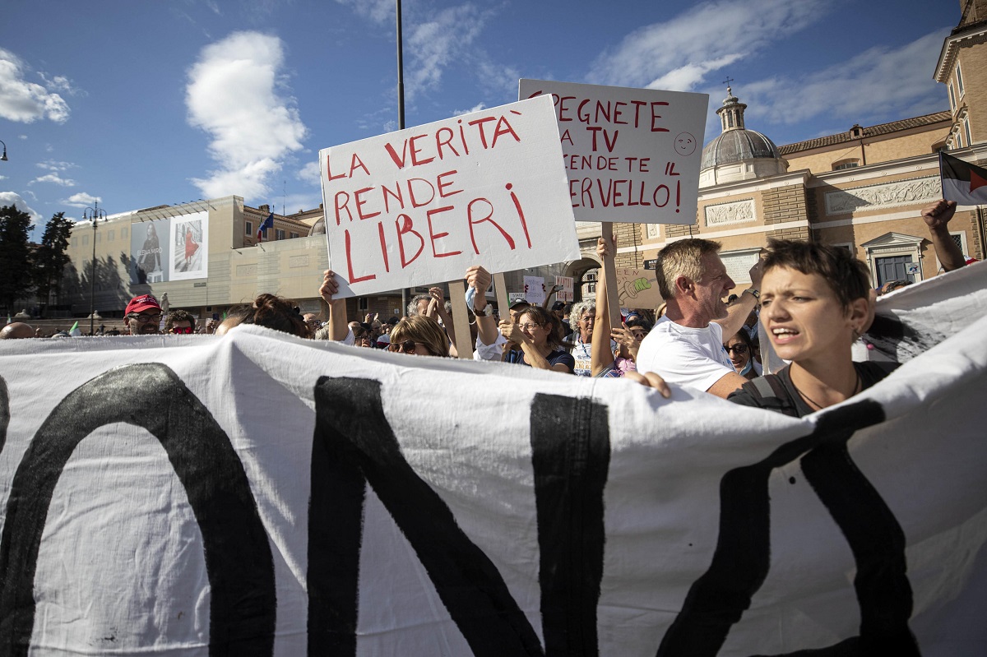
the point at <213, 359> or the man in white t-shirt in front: the point at <213, 359>
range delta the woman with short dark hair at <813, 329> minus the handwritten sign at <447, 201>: -0.9 meters
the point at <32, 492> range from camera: 1.6 meters
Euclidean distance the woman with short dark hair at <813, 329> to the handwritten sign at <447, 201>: 1.4 meters
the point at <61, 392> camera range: 1.7 meters
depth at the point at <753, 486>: 1.3 meters
